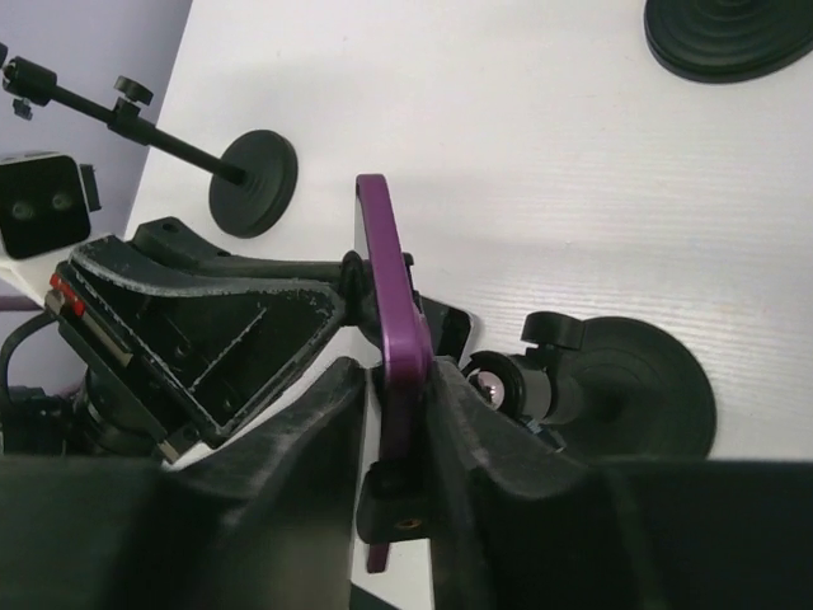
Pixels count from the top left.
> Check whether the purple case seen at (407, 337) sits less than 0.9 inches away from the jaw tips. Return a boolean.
false
